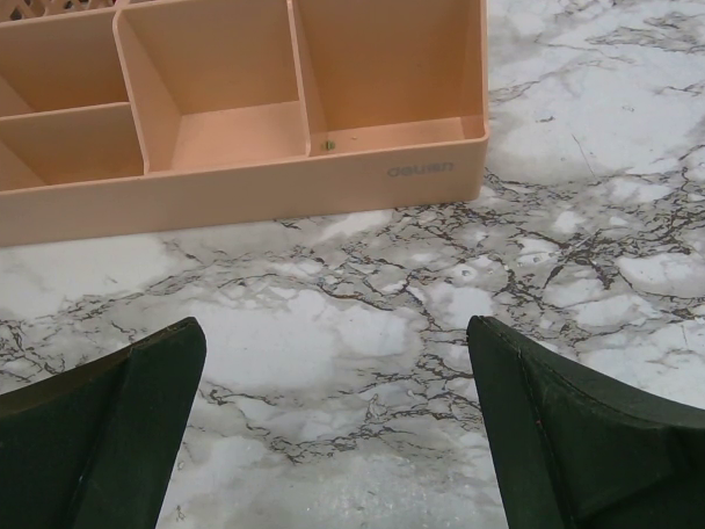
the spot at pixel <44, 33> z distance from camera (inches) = 8.5
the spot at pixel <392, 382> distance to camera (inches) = 7.6
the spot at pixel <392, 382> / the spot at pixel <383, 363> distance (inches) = 0.4
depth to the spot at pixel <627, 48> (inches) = 11.1
